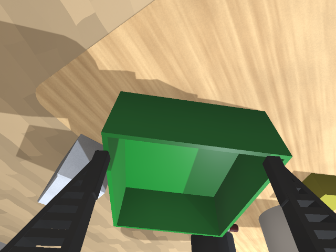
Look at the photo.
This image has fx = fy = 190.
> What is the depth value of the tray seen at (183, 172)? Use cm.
I'd say 19.3 cm.
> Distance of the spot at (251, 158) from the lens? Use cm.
Somewhere near 14.7 cm.
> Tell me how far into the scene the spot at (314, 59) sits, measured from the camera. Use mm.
116 mm or so.
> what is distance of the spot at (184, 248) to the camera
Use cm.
About 35.1 cm.
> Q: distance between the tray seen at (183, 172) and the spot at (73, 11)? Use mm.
They're about 160 mm apart.
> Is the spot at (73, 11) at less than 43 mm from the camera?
no
